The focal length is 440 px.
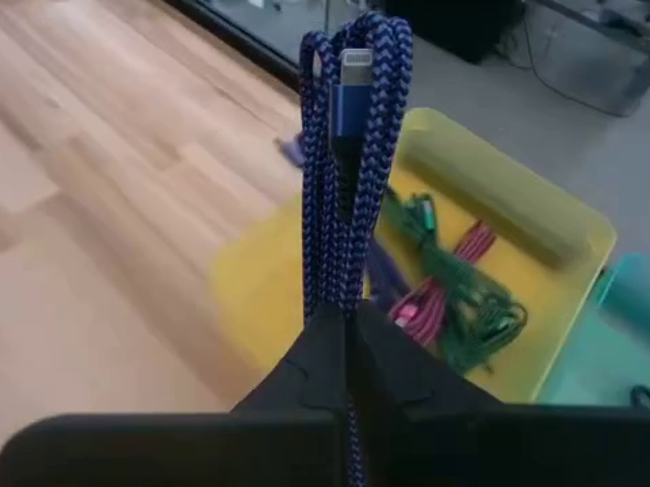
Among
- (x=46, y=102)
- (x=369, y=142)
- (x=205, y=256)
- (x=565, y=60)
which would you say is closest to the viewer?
(x=369, y=142)

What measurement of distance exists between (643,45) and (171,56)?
2748mm

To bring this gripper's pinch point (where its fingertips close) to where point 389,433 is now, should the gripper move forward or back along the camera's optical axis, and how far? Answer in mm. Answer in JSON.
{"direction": "back", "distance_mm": 40}

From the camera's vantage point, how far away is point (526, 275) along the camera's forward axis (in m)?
0.380

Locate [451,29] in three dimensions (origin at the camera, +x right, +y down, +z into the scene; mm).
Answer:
(656, -1117, 2324)

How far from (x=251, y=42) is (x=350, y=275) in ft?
1.524

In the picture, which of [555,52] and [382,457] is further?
[555,52]

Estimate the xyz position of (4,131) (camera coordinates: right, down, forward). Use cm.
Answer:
(-27.5, -9.6, 36.0)

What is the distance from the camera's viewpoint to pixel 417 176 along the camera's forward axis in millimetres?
423

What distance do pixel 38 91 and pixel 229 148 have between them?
18.9 centimetres

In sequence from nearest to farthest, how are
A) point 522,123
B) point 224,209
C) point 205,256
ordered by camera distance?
point 205,256
point 224,209
point 522,123

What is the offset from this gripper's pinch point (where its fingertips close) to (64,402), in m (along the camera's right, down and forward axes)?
(-0.158, 0.074, 0.139)

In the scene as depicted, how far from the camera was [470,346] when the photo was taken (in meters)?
0.295

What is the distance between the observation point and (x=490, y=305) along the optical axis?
0.300 m

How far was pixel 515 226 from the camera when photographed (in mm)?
393

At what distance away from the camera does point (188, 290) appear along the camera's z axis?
0.309 m

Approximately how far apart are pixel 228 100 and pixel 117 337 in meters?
0.268

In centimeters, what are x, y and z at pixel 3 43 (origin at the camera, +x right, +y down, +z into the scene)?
(-32.7, -20.3, 42.7)

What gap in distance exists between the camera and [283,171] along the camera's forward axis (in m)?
0.400

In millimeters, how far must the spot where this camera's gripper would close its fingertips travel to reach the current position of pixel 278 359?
194

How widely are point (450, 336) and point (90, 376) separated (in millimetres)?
231

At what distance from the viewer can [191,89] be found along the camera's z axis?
44.2 cm

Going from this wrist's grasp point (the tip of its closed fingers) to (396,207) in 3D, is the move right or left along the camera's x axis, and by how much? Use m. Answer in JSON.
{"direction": "right", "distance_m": 0.054}

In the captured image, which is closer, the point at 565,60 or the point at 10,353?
the point at 10,353

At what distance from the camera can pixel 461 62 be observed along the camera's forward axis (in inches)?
94.42

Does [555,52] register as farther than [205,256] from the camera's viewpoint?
Yes

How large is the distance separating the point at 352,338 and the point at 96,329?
0.249 m
